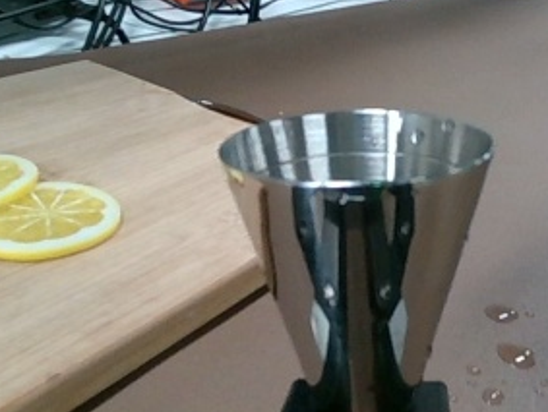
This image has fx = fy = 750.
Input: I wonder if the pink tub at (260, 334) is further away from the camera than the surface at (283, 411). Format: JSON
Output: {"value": null}
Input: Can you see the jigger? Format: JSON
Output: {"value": true}
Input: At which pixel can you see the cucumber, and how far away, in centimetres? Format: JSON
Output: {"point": null, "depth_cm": null}
